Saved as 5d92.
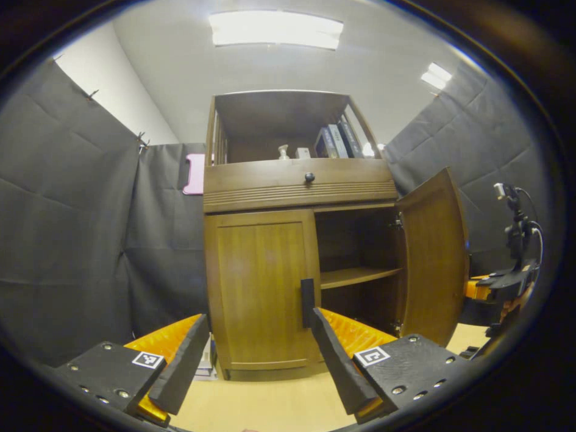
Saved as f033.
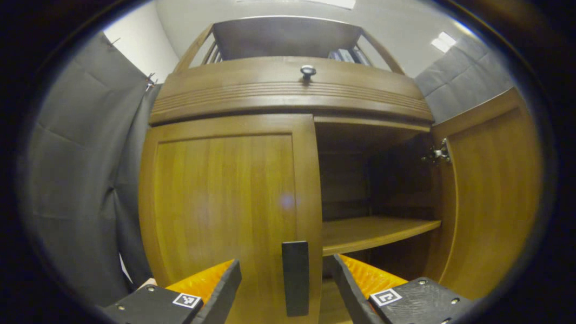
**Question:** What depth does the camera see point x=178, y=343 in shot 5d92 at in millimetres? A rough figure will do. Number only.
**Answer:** 80

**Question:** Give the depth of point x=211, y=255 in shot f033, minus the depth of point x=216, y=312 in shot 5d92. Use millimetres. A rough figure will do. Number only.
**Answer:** -196

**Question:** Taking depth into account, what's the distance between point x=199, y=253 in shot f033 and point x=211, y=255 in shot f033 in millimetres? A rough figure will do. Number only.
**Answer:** 16

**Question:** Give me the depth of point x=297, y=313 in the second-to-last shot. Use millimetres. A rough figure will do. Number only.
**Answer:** 380

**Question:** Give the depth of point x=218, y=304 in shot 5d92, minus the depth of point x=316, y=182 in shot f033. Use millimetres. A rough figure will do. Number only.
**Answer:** 174

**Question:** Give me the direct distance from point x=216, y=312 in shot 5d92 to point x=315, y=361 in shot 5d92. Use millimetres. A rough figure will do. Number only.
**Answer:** 300

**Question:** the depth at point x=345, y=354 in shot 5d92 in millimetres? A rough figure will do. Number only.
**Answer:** 75

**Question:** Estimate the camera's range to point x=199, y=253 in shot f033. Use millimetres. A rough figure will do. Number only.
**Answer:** 150

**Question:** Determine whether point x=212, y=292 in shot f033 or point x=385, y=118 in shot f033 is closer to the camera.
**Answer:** point x=212, y=292 in shot f033

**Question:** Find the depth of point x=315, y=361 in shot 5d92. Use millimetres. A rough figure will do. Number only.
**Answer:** 362

